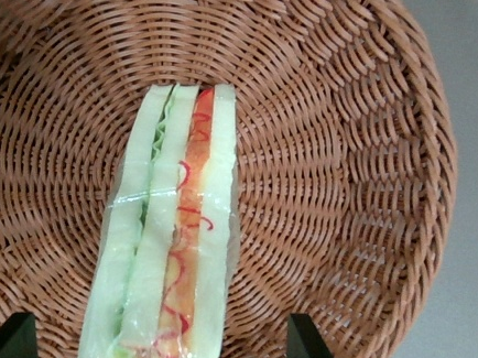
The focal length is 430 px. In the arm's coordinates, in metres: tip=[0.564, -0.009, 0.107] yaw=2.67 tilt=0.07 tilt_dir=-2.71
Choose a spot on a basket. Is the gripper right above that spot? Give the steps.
Basket: pixel (21, 60)
Going straight down, the gripper lands at: (165, 318)
Offset right in the picture ≈ -0.081 m
Offset up in the picture ≈ 0.113 m
Picture right, in the arm's axes = (cos(yaw), sin(yaw)) = (cos(2.67), sin(2.67)) = (-0.891, 0.454)
Picture up, in the arm's axes = (-sin(yaw), cos(yaw)) = (-0.454, -0.891)
Move = offset right · picture right + offset up · picture up = -0.081 · (-0.891, 0.454) + 0.113 · (-0.454, -0.891) = (0.021, -0.137) m
Goal = tip + move = (0.564, -0.009) + (0.021, -0.137) = (0.585, -0.146) m
Length of the move = √(0.021² + (-0.137)²) = 0.139 m
Lined up (within 0.02 m)? 0.139 ≥ 0.02, so no
